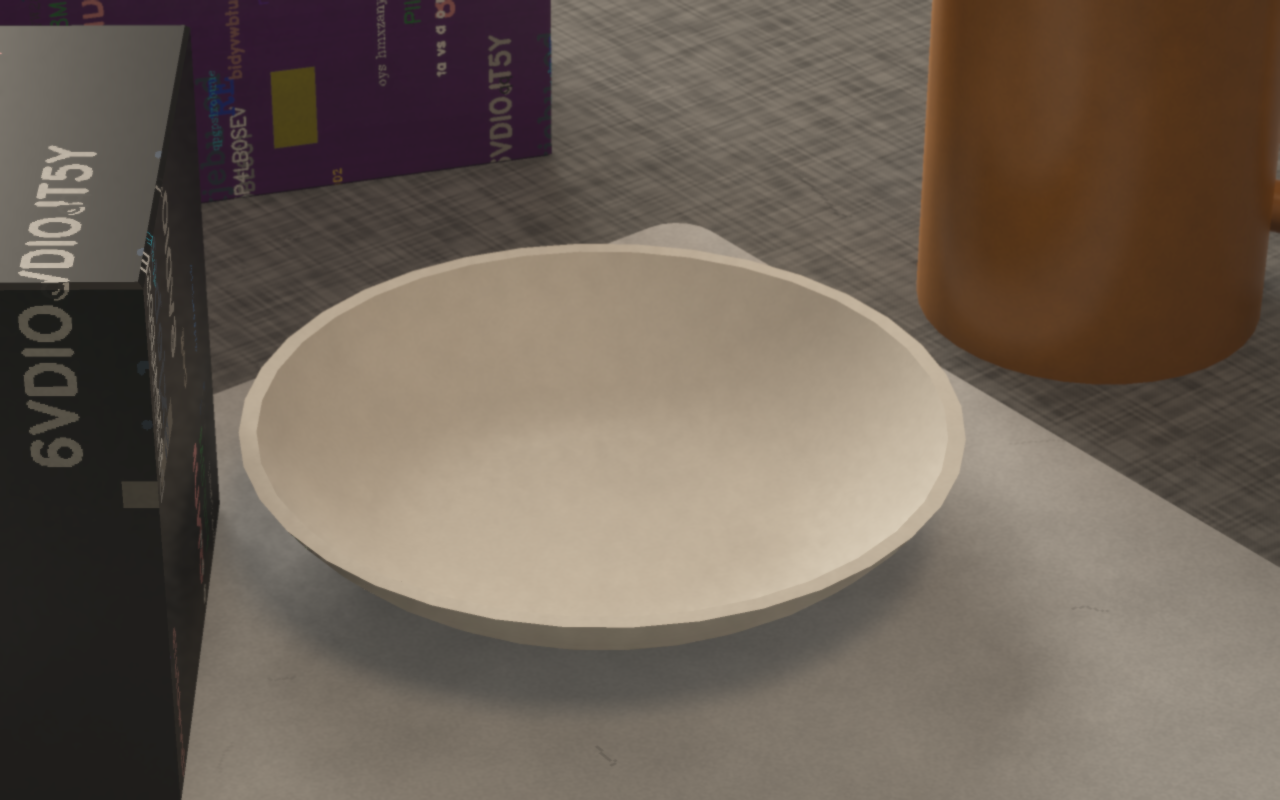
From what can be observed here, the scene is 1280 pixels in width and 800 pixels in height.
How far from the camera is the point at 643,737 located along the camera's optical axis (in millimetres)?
581

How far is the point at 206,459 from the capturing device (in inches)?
24.07

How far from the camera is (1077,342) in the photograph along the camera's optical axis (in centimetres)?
67.2

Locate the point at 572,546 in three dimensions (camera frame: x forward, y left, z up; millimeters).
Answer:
(620, 12, -25)

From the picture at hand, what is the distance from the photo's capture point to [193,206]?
592 millimetres

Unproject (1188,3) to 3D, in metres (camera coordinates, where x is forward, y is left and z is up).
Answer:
(0.636, -0.097, 0.070)

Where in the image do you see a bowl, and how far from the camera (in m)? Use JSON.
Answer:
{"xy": [602, 443], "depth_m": 0.649}

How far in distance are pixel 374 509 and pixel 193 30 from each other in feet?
0.435

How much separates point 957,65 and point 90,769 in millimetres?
212

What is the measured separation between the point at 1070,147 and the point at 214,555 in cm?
17.0

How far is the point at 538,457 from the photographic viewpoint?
0.644 m

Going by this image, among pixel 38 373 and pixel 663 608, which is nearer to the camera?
pixel 38 373

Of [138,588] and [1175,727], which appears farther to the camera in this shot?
[1175,727]

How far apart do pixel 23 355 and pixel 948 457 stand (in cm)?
16.8

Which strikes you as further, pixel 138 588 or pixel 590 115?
pixel 590 115

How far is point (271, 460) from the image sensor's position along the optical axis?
612 mm

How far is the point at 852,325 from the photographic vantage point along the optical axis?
0.651 m

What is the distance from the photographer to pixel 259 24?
716mm
